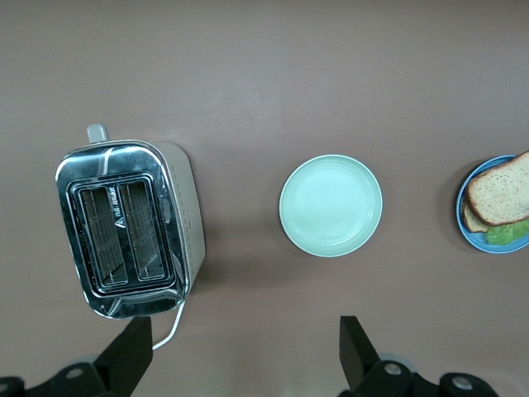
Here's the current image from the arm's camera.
Lateral offset, tool tip to the toaster? In m, please. Use a full sentence.
The off-center distance of the toaster from the gripper centerline is 0.188m left.
What depth does the camera see the toaster at? In m, please. Use a full sentence.
The toaster sits 0.459m from the camera.
Figure out if the end effector must move up or down in its own image frame to point at the toaster. Use a full sentence.
Per the wrist feed, pointing the jaws at the toaster needs a move up.
